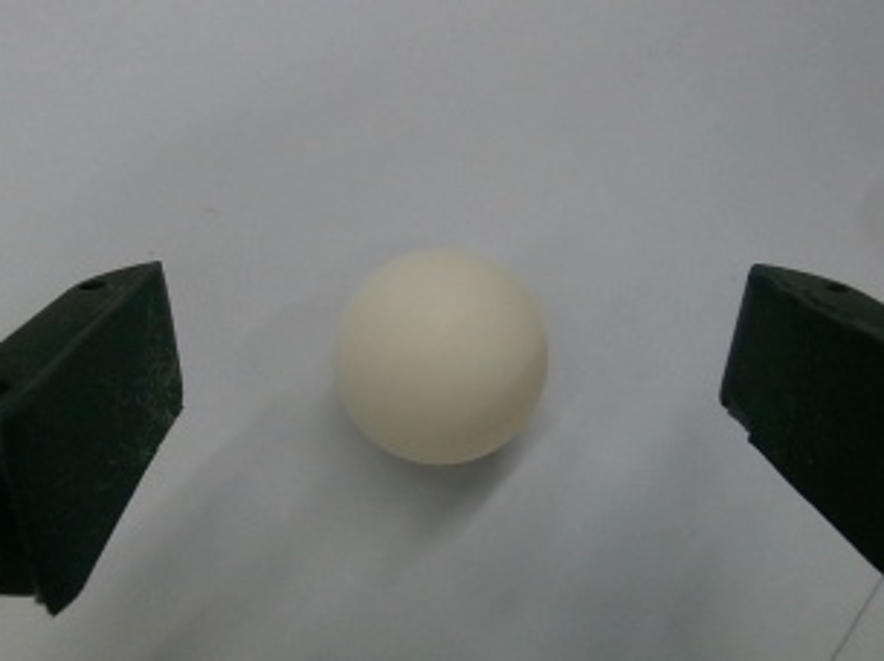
**Looking at this photo, what's the depth of the plain cream ball in centimeters? Round it. Write numbers in words.**
ten centimetres

**Would you mind estimating how wide the plain cream ball is in centimeters? Round it. Write numbers in words.**
four centimetres

